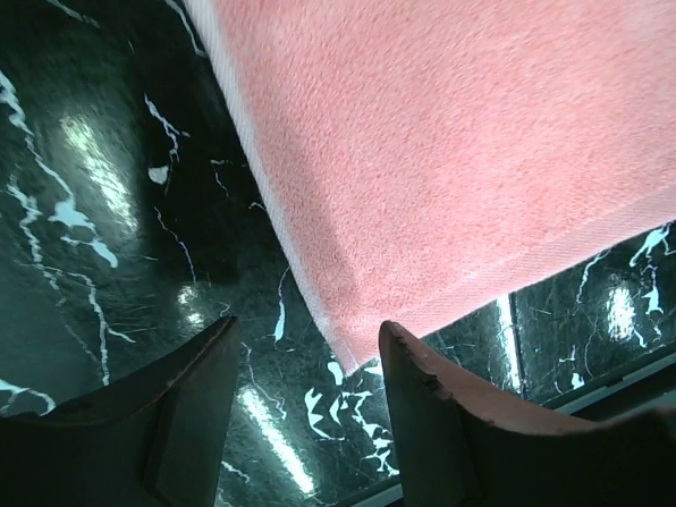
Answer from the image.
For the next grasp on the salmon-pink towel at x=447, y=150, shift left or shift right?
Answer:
Right.
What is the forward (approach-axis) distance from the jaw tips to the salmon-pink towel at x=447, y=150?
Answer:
About 4.8 centimeters.
